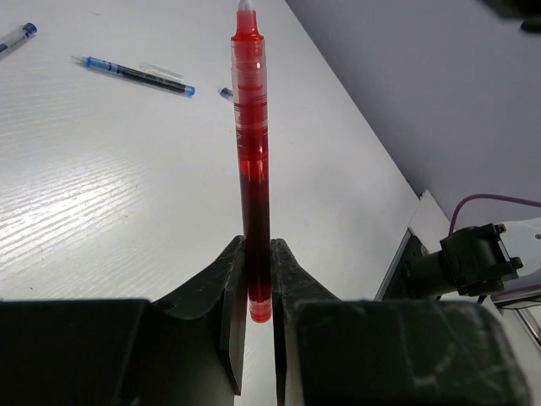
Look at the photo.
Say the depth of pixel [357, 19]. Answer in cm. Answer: 68.1 cm
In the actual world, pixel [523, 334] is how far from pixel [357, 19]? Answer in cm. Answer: 81.8 cm
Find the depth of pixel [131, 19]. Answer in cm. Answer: 36.5 cm
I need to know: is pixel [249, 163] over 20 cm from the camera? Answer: No
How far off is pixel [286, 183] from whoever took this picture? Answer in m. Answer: 0.427 m
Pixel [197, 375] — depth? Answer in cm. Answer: 6.1 cm
